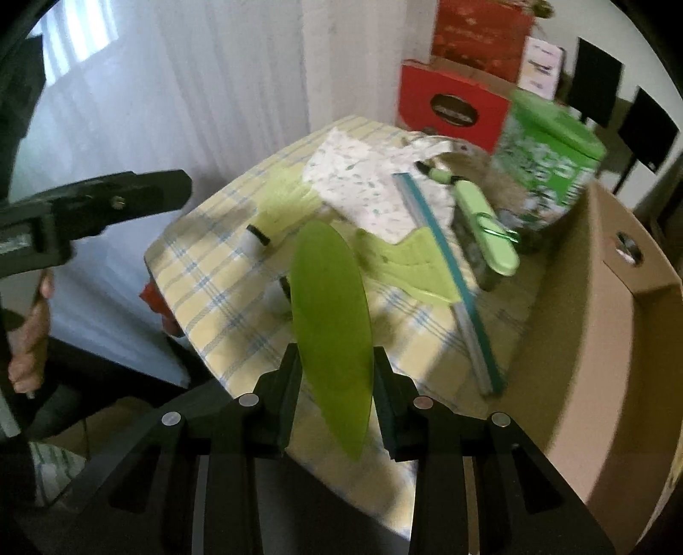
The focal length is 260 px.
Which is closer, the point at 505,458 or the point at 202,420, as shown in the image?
the point at 505,458

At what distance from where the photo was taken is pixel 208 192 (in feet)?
1.576

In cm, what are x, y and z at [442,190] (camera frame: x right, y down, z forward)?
(11.1, -9.6, 24.4)

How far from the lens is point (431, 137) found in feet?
0.922

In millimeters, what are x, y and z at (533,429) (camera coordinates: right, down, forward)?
(100, 73, 88)

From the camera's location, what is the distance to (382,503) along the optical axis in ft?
0.412

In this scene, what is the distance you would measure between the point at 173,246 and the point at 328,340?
241 millimetres

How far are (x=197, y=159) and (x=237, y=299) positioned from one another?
365mm

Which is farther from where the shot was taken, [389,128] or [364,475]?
[389,128]

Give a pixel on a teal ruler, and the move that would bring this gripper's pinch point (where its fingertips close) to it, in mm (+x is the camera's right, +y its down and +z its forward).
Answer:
(466,294), offset (107, -28, 67)

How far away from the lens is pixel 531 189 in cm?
16.7

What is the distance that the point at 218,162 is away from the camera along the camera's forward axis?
0.440 meters

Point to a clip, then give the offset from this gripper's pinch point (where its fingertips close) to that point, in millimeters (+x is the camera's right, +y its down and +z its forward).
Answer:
[485,226], offset (124, -84, 60)

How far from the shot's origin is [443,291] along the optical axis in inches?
7.68

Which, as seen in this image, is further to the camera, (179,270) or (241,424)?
(179,270)

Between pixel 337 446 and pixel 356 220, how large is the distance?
18.7 cm

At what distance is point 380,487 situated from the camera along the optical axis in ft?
0.433

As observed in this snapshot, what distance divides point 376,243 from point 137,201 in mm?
152

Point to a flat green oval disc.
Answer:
[330, 306]

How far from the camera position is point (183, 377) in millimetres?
650

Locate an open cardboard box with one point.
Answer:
(606, 299)
